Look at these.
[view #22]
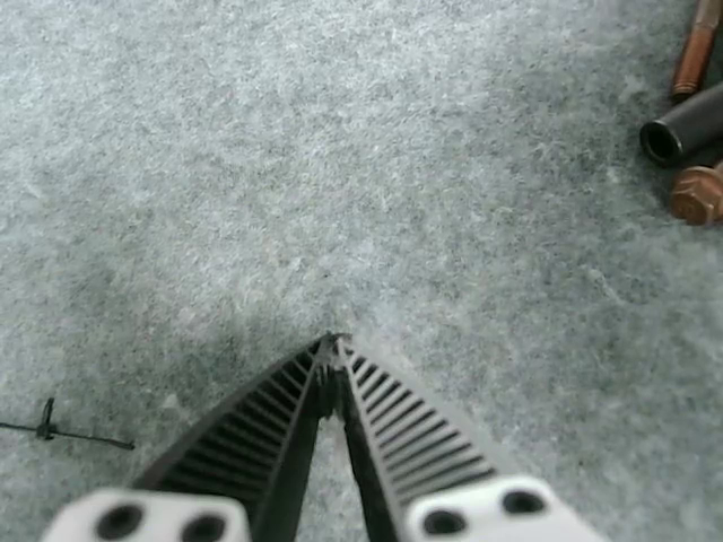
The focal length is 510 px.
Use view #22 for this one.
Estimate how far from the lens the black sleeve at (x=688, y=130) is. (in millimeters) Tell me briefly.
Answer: The depth at the black sleeve at (x=688, y=130) is 164 millimeters.
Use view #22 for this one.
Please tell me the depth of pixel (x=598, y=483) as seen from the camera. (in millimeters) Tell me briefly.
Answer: Measured from the camera, pixel (x=598, y=483) is 145 millimeters away.
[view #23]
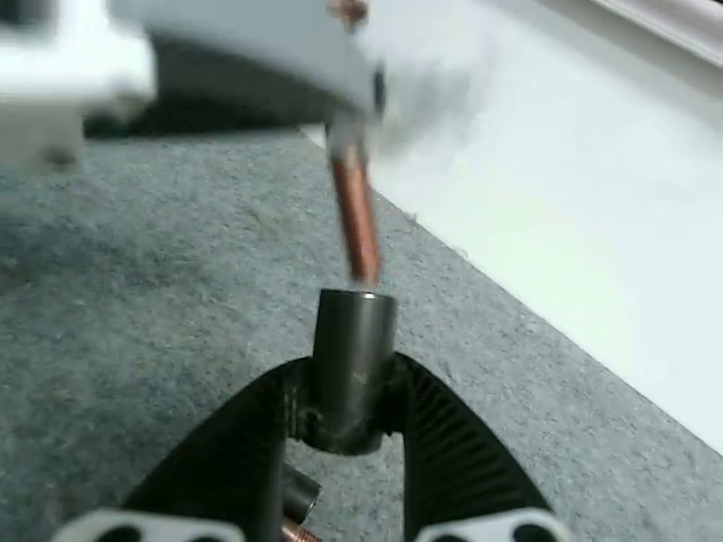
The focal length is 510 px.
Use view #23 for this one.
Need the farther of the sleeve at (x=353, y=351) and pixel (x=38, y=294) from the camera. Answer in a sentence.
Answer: Comparing pixel (x=38, y=294) and the sleeve at (x=353, y=351), the more distant object is pixel (x=38, y=294).
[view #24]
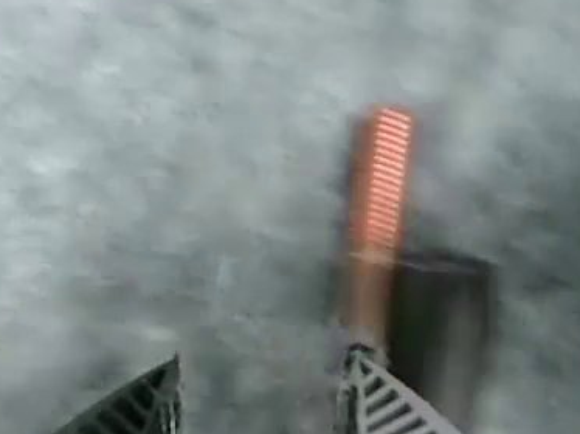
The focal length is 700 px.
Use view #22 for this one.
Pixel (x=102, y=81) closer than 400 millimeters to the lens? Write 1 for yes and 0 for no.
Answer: 1
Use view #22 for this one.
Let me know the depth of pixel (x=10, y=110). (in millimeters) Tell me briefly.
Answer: The camera sees pixel (x=10, y=110) at a depth of 235 millimeters.
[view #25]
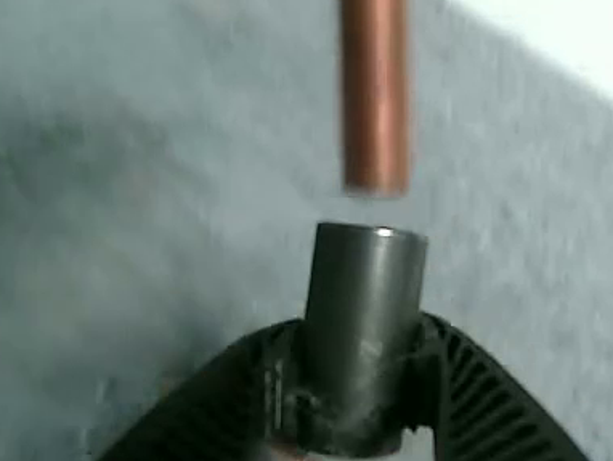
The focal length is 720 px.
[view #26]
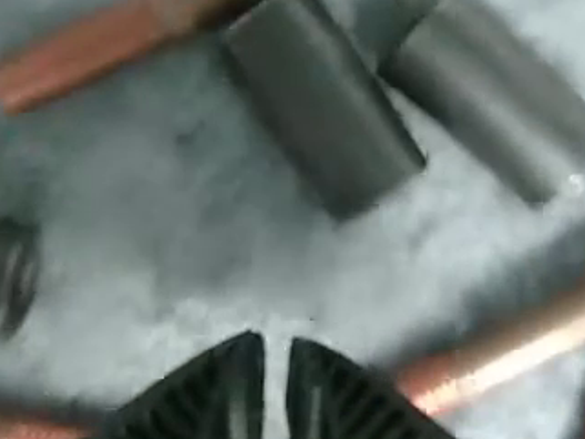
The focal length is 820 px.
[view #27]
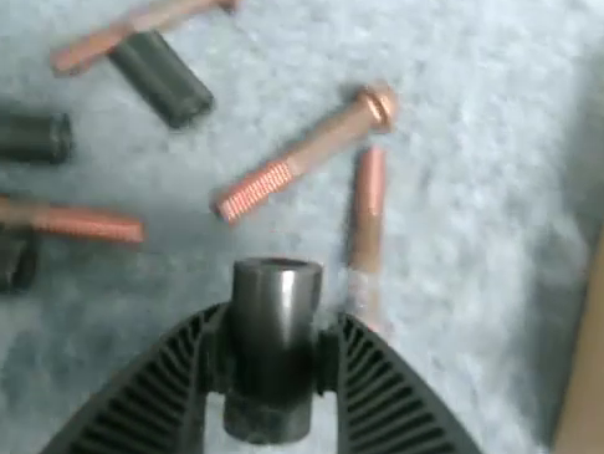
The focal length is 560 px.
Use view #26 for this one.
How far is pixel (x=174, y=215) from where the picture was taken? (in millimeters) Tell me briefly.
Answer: Pixel (x=174, y=215) has a depth from the camera of 136 millimeters.
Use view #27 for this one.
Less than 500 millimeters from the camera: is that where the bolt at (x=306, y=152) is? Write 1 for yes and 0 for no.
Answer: 1
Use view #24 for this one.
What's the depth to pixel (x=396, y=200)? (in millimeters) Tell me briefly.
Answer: The photo places pixel (x=396, y=200) at a depth of 154 millimeters.
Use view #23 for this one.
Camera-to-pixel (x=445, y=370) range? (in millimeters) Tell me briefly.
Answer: Pixel (x=445, y=370) lies at roughly 346 millimeters from the camera.
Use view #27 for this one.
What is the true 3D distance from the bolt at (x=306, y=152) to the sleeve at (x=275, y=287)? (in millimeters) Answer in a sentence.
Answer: The real-world distance between the bolt at (x=306, y=152) and the sleeve at (x=275, y=287) is approximately 86 millimeters.
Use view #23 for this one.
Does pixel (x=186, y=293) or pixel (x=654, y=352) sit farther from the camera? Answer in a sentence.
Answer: When pixel (x=186, y=293) and pixel (x=654, y=352) are compared by camera distance, the farther is pixel (x=654, y=352).
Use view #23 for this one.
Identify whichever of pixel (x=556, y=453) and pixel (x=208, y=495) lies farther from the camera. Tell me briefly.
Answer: For pixel (x=556, y=453) versus pixel (x=208, y=495), the deeper object is pixel (x=556, y=453).
